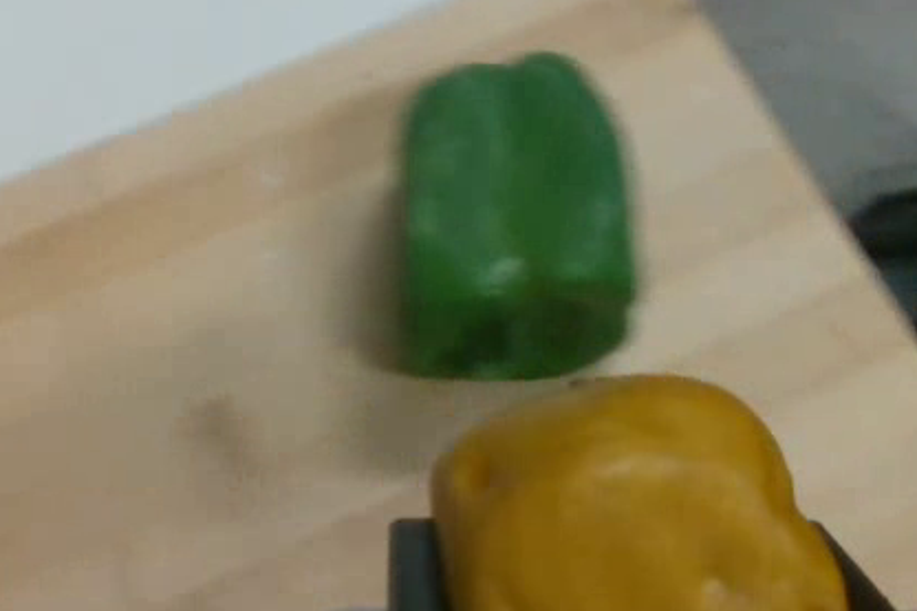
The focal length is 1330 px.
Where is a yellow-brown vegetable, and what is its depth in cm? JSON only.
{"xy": [644, 587], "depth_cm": 14.5}
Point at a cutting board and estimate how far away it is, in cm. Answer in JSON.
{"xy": [82, 422], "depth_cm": 38.6}
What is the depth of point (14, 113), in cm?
42.0
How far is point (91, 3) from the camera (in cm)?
43.3
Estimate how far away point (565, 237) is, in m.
0.341
